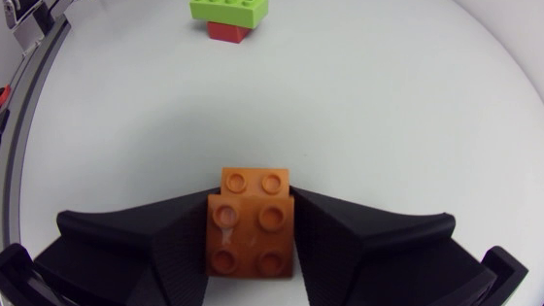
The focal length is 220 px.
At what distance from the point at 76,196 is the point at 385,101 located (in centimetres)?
24.5

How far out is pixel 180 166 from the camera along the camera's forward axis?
12.7cm

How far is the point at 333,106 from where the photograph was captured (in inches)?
5.83

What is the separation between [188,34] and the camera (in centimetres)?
18.7

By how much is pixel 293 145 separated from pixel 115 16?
1.117 feet

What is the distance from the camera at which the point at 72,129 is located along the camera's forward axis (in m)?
0.137

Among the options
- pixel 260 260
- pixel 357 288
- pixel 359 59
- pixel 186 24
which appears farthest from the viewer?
pixel 186 24

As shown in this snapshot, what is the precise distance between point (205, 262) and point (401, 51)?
24.0 centimetres

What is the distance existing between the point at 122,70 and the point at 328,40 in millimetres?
201

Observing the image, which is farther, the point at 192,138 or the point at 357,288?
the point at 192,138

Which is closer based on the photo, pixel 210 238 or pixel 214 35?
pixel 210 238

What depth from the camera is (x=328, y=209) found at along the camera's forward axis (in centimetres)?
6.3

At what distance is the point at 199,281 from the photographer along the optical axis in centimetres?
6.6

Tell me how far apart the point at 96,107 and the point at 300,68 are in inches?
7.13

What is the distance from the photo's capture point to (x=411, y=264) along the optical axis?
0.112 ft

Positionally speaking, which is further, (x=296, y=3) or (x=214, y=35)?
(x=296, y=3)

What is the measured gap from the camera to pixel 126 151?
13.1 cm

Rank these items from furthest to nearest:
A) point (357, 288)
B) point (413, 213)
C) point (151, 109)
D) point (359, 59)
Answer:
point (359, 59) → point (151, 109) → point (413, 213) → point (357, 288)

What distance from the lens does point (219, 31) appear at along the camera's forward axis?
0.173 m

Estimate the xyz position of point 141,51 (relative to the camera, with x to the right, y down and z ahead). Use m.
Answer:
(-0.132, -0.100, 0.178)

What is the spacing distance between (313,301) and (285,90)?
13.2 centimetres

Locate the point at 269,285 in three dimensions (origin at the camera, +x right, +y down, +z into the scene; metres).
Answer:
(0.000, 0.069, 0.100)

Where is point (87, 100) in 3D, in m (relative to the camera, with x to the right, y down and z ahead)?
(-0.174, -0.046, 0.152)
